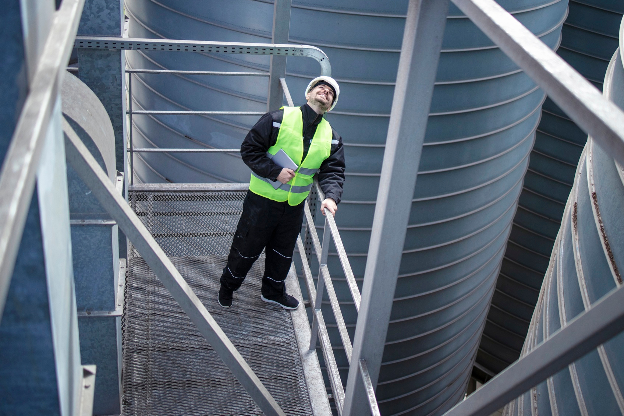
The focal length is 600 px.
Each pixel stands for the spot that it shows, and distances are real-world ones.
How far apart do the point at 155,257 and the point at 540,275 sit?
22.8 ft

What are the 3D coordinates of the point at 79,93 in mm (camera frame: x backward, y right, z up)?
(-2050, -785, 386)

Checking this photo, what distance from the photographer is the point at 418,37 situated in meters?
1.51

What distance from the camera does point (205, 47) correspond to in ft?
9.92

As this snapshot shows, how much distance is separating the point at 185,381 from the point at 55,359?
2003 millimetres

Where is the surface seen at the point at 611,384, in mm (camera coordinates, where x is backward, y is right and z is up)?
(-1774, 886, -523)

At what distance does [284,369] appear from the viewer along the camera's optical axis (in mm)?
2981

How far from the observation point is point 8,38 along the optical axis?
2.42 feet

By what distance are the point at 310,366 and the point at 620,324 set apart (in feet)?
7.63

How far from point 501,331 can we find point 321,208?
638 cm

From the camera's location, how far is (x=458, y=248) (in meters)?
5.27

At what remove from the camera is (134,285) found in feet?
10.8

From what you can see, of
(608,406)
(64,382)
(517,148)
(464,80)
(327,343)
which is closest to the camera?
(64,382)

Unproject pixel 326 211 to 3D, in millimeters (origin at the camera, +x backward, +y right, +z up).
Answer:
(-2570, 62, -16)

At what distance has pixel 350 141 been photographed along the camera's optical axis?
4.32 m

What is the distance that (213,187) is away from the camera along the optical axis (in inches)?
147

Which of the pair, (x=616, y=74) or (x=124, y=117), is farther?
(x=124, y=117)

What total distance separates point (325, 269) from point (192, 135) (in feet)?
8.11

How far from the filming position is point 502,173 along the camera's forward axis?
519cm

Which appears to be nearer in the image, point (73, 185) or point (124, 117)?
point (73, 185)

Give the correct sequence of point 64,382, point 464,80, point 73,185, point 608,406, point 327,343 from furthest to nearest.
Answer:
point 464,80 > point 327,343 > point 73,185 > point 608,406 > point 64,382

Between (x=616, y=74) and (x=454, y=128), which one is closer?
(x=616, y=74)

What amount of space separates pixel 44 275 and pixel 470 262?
197 inches
